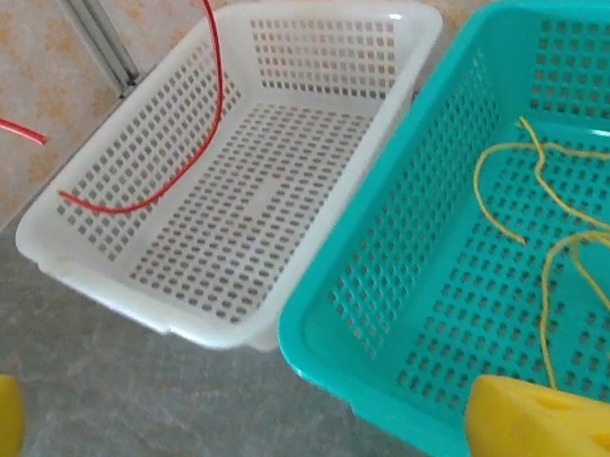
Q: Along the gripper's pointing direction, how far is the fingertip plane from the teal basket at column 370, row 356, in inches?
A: The approach-axis offset between the TCP and the teal basket at column 370, row 356 is 7.9 inches.
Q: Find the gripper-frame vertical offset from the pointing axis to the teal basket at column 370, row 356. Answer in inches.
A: The TCP, moving up or down in the gripper's frame to center on the teal basket at column 370, row 356, needs to go 6.8 inches down.
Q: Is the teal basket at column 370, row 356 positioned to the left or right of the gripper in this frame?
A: Compared with the jaws, the teal basket at column 370, row 356 is off to the right.
